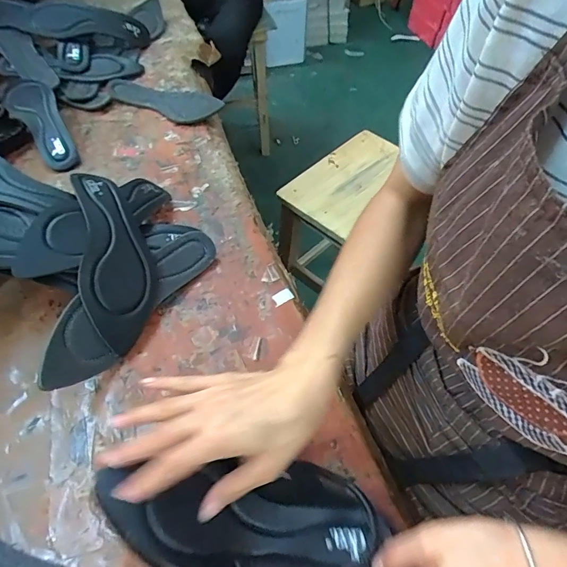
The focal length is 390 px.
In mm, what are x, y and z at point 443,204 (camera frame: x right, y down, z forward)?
(112, -55, 277)

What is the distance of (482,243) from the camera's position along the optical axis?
213 mm

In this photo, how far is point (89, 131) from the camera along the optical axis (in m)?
0.675

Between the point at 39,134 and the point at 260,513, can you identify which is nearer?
the point at 260,513

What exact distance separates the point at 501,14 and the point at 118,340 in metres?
0.421

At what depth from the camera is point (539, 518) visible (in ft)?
1.081

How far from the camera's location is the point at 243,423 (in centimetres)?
28.1

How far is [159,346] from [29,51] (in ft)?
2.331

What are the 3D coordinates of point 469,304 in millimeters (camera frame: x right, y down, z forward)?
(110, 12, 234)

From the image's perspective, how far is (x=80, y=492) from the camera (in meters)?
0.359

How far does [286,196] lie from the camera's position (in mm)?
850

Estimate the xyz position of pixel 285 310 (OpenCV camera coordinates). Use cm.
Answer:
(0.2, 3.2, 46.5)

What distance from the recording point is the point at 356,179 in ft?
2.936

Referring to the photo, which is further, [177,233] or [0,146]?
[0,146]

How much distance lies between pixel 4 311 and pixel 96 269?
14.1 cm

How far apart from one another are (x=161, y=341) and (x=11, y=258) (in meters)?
0.174

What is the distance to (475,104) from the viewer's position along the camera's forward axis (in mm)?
247

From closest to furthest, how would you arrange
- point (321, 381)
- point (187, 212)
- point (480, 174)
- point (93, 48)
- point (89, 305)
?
point (480, 174) < point (321, 381) < point (89, 305) < point (187, 212) < point (93, 48)

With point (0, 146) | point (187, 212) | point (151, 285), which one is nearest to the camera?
point (151, 285)

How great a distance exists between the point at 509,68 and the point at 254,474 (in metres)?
0.303

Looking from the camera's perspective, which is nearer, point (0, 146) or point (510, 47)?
point (510, 47)

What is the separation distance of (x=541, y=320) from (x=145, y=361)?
1.219ft

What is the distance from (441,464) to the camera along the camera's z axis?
0.369 meters
